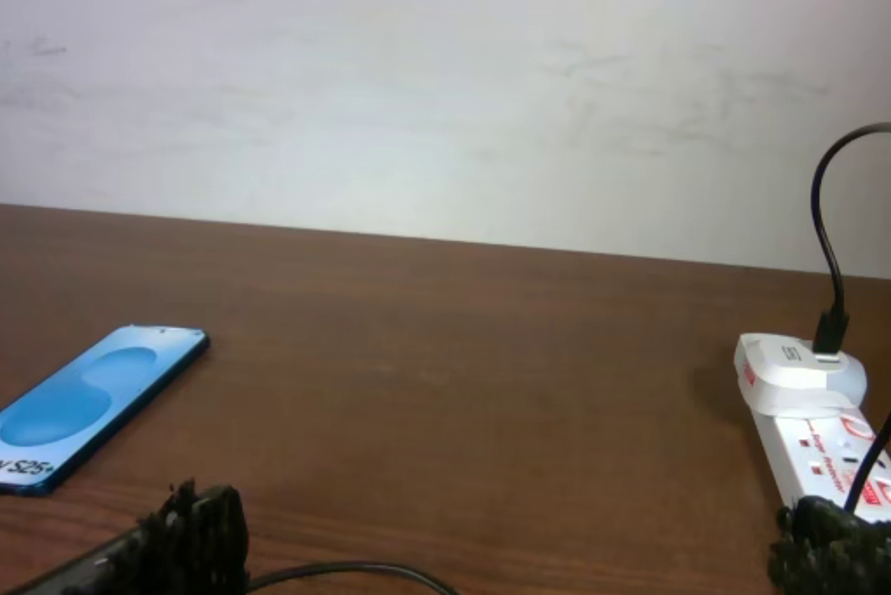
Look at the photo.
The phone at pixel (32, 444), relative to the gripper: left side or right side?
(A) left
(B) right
A
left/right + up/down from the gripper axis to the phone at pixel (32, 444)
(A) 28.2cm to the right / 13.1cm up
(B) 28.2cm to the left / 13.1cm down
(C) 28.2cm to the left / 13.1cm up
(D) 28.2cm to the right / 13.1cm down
B
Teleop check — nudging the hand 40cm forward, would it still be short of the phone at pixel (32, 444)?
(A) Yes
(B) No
B
